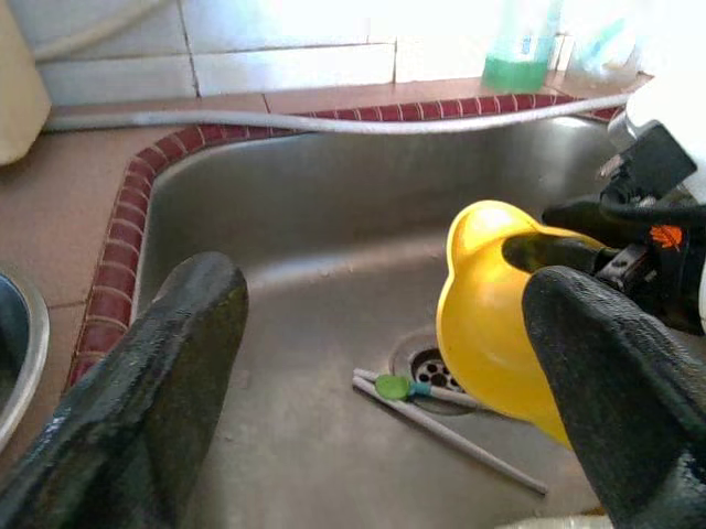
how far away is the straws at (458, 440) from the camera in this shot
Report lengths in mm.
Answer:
321
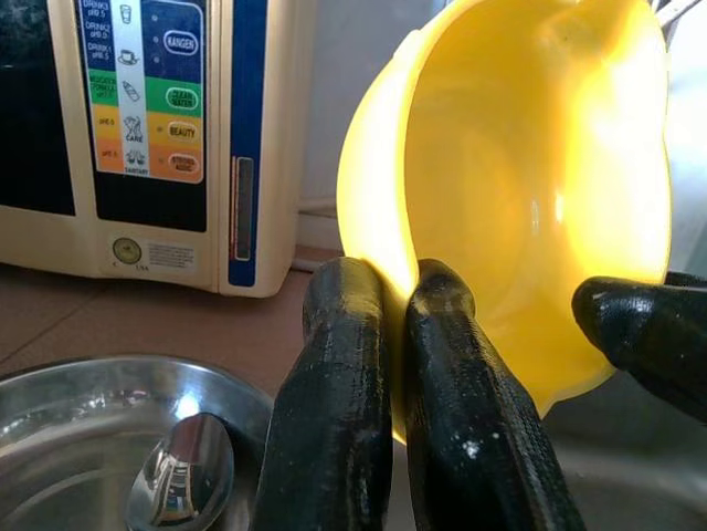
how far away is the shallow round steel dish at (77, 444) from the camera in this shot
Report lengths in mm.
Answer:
193
